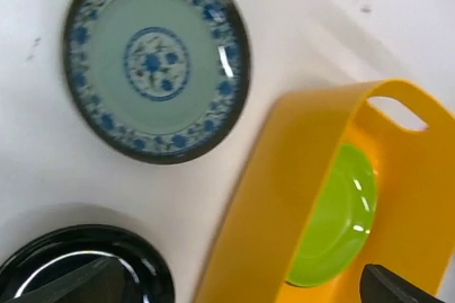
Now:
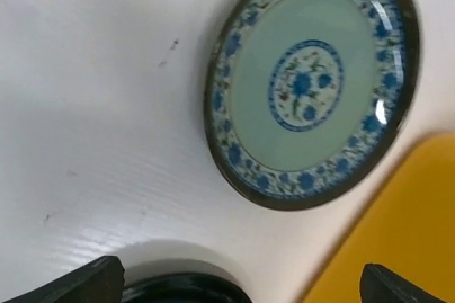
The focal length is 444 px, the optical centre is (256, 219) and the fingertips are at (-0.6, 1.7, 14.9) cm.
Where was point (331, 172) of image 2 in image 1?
[201, 132]
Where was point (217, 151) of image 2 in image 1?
[90, 119]
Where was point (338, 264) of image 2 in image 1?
[237, 207]
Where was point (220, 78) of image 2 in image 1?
[78, 62]
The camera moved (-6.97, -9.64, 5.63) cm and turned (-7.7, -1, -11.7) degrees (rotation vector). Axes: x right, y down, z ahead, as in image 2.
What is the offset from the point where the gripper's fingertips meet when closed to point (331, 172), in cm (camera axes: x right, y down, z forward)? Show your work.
Match in image 1: (201, 132)
Lens distortion: small
With the camera's turn undone = (201, 132) rotated by (7.7, 1, 11.7) degrees = (233, 60)
Parallax in y = 60 − 172 = -112 px
Pixels from centre = 60 − 219 = -159 px
Depth = (focal length × move down − pixels from centre × move ahead) / parallax = (444 × (-9.64) − (-159) × 5.63) / (-112) = (-4280.16 − (-895.17)) / (-112) = -3384.99 / (-112) = 30.2 cm
Right of the camera = (x − centre x) × depth / focal length = (331 − 256) × 30.2 / 444 = 5.1 cm
Down from the camera = (y − centre y) × depth / focal length = (172 − 219) × 30.2 / 444 = -3.2 cm
From the fingertips = (right, down, depth) − fingertips = (5.1, -3.2, 30.2) − (-0.6, 1.7, 14.9) = (5.7, -4.9, 15.3) cm
Would closing now pinch that exact spot? no
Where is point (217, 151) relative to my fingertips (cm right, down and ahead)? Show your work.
Match in image 1: (90, 119)
Lens distortion: small
With the camera's turn undone = (90, 119) rotated by (7.7, 1, 11.7) degrees = (122, 22)
Parallax in y = 22 − 151 = -129 px
Pixels from centre = 22 − 219 = -197 px
Depth = (focal length × move down − pixels from centre × move ahead) / parallax = (444 × (-9.64) − (-197) × 5.63) / (-129) = (-4280.16 − (-1109.11)) / (-129) = -3171.05 / (-129) = 24.6 cm
Right of the camera = (x − centre x) × depth / focal length = (217 − 256) × 24.6 / 444 = -2.2 cm
Down from the camera = (y − centre y) × depth / focal length = (151 − 219) × 24.6 / 444 = -3.8 cm
From the fingertips = (right, down, depth) − fingertips = (-2.2, -3.8, 24.6) − (-0.6, 1.7, 14.9) = (-1.6, -5.5, 9.7) cm
Would closing now pinch that exact spot? no
